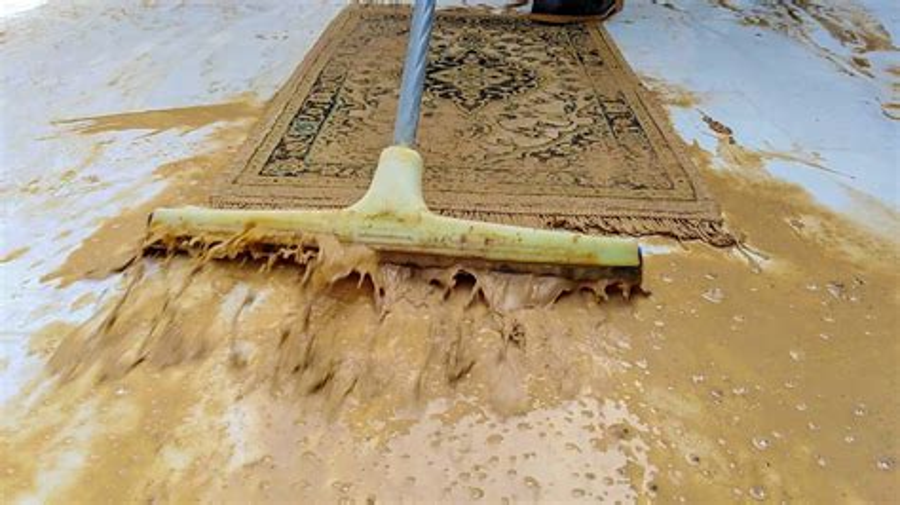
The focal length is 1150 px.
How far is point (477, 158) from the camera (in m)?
1.309
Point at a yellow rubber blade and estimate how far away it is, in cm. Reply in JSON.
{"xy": [409, 230], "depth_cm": 106.8}
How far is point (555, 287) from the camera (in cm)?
107.0
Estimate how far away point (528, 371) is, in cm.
101.5
